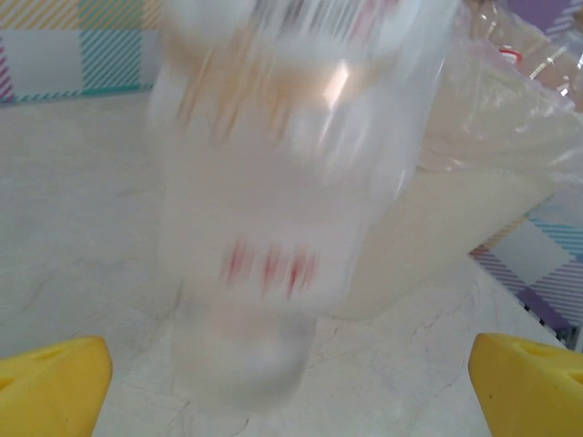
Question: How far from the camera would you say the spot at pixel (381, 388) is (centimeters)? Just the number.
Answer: 37.7

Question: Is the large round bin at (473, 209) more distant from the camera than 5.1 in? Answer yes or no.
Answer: Yes.

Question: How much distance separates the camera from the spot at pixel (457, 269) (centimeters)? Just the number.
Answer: 55.3

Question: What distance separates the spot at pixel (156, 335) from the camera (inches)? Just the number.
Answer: 13.0

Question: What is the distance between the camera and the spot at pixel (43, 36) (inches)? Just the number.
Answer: 17.6

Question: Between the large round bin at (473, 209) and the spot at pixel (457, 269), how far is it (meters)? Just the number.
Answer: 0.341

